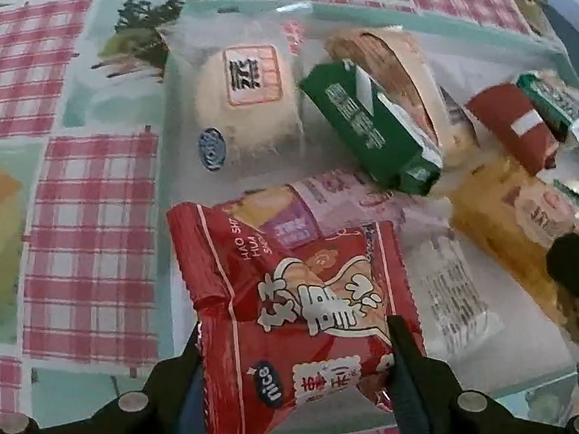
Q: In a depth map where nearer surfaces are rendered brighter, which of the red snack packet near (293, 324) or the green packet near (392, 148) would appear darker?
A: the green packet
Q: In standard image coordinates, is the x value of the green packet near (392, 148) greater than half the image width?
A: yes
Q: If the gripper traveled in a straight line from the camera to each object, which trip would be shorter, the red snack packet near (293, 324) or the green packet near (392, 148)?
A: the red snack packet
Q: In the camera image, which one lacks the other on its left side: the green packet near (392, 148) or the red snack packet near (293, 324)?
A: the red snack packet
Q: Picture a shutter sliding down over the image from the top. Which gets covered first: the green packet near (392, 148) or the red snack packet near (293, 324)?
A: the green packet
